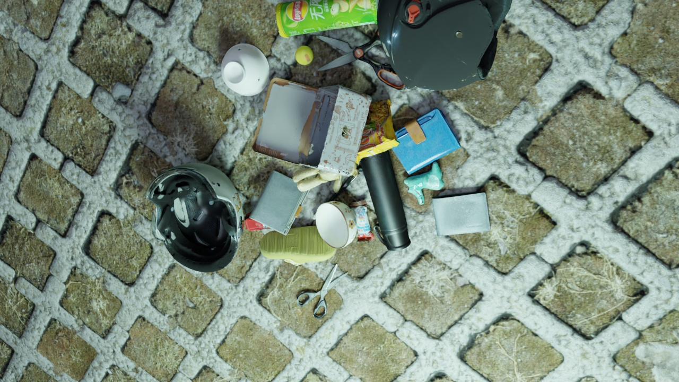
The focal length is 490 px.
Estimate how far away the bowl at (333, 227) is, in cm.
115.1
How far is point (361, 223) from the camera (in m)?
1.152
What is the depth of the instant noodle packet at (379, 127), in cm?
104.0
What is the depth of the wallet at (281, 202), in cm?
117.8
